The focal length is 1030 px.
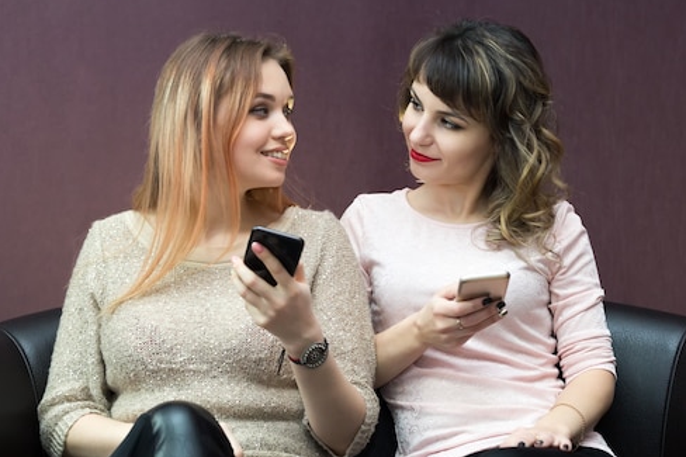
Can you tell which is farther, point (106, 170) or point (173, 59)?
point (106, 170)

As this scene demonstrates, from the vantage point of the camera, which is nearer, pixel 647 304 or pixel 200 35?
pixel 200 35

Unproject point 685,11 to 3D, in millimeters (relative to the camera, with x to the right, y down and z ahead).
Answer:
(907, -574, 2724)

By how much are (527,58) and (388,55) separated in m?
0.99

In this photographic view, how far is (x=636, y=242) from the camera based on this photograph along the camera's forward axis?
281 centimetres

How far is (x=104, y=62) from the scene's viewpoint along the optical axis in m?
2.64

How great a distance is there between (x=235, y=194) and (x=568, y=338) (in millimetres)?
671

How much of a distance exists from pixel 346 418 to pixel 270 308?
0.28 m

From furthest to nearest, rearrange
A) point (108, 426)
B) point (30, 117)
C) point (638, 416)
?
point (30, 117), point (638, 416), point (108, 426)

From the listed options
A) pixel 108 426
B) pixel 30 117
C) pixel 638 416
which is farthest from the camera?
pixel 30 117

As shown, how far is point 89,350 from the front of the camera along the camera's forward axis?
5.81 feet

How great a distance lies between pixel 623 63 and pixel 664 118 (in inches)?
7.2

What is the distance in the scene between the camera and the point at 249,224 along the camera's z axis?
1.90m

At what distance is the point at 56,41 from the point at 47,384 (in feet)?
3.57

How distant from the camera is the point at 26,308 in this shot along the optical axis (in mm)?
2604

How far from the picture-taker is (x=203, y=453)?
4.51 ft

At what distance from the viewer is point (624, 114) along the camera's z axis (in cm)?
278

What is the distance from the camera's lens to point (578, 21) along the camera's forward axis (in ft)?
9.12

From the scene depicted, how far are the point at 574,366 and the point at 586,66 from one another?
1157 millimetres

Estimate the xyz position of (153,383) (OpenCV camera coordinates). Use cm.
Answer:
(-32, 26, 174)

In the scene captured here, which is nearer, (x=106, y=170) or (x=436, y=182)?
(x=436, y=182)

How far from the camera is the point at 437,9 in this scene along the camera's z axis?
286cm

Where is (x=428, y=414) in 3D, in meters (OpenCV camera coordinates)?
(0.15, 0.33, 1.84)
